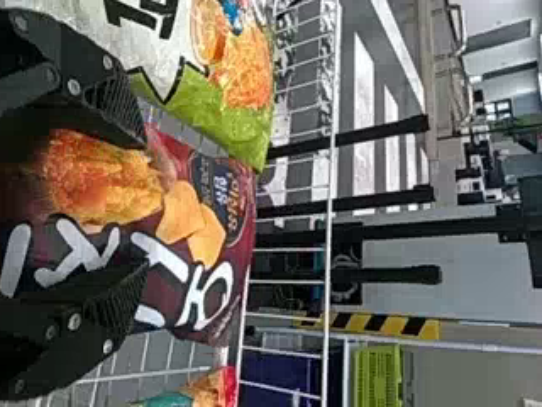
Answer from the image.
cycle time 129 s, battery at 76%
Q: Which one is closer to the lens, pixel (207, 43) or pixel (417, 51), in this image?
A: pixel (207, 43)
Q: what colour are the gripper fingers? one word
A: Black
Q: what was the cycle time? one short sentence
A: The cycle time was 129 s.
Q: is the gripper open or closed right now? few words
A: Open, fingers apart
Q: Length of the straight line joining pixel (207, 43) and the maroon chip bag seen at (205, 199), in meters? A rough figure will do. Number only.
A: 0.1
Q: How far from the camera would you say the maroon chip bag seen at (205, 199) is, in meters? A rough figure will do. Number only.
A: 0.2
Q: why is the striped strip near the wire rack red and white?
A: It's not red and white, the stripes are yellow and black.
